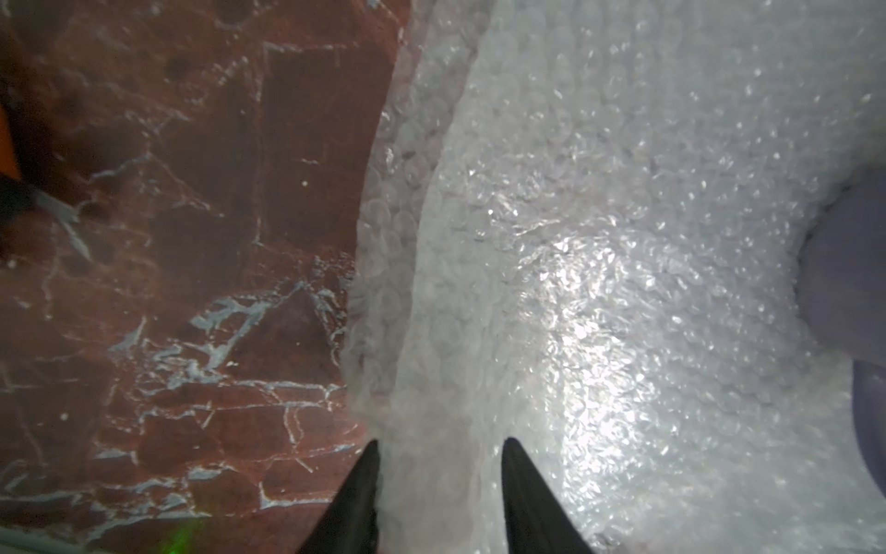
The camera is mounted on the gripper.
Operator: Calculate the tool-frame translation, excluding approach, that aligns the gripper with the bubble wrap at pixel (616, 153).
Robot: Right: 5.9 centimeters, then up: 7.5 centimeters
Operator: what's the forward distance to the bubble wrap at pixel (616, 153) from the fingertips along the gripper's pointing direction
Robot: 4.9 centimeters
